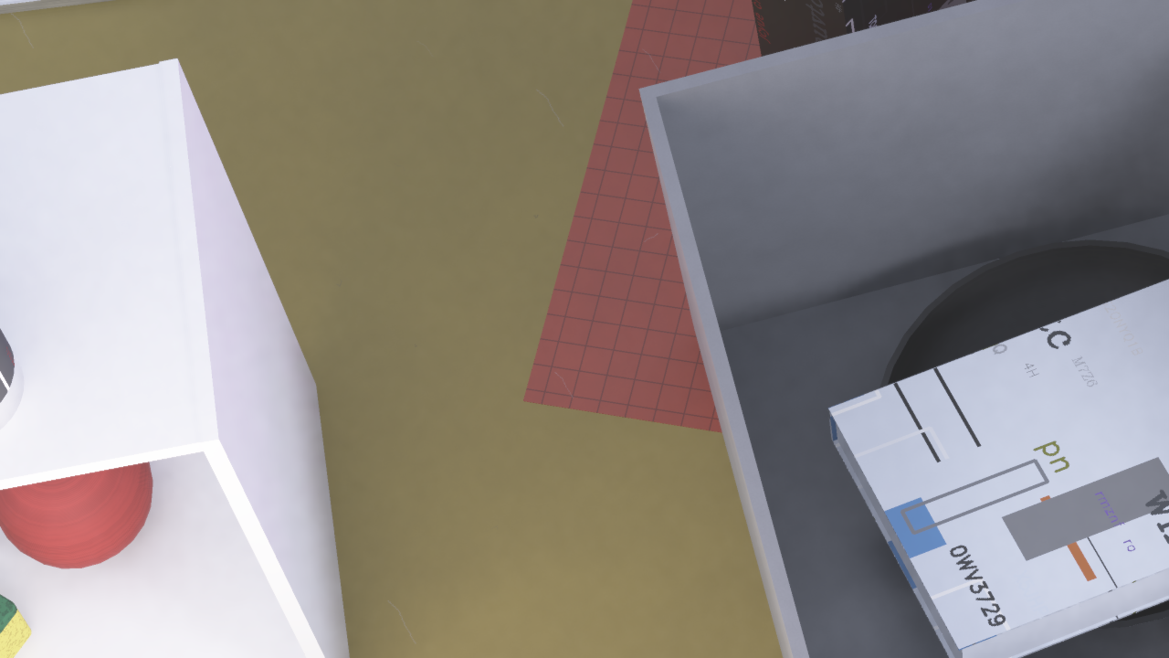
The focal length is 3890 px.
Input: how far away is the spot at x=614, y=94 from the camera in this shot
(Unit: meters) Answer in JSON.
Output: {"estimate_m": 1.92}
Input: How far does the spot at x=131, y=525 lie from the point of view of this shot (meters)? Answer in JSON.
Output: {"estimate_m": 1.79}
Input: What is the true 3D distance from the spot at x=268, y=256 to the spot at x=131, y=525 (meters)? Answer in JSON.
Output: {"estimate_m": 0.18}
